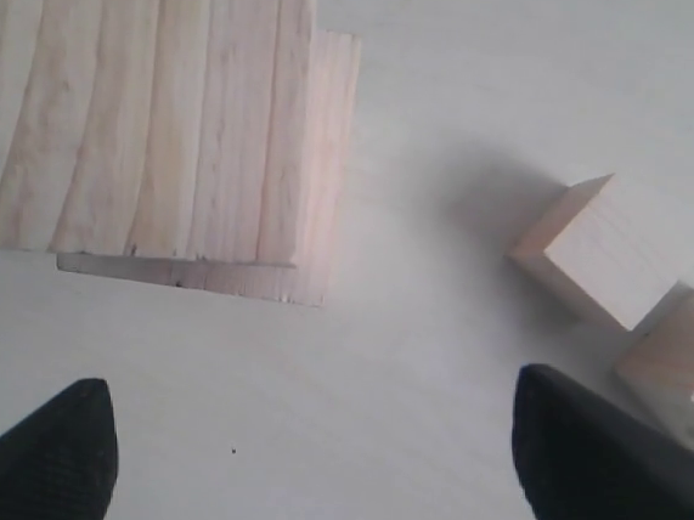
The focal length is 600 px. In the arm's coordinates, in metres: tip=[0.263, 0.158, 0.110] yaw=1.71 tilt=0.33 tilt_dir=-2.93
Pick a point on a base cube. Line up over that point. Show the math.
Base cube: at (328, 164)
Spot straight below the gripper: (308, 321)
Offset right in the image ~ 0.004 m
Offset up in the image ~ 0.056 m
Image right, in the arm's axes = (cos(yaw), sin(yaw)) = (cos(1.71), sin(1.71)) = (-0.139, 0.990)
Image up, in the arm's axes = (-sin(yaw), cos(yaw)) = (-0.990, -0.139)
Move = offset right * image right + offset up * image up = 0.004 * (-0.139, 0.990) + 0.056 * (-0.990, -0.139) = (-0.056, -0.004) m
Goal = tip + move = (0.263, 0.158) + (-0.056, -0.004) = (0.207, 0.154) m
Length of the move = sqrt((-0.056)**2 + (-0.004)**2) = 0.056 m
Lined up before the move (within 0.02 m)? 0.056 >= 0.02, so no
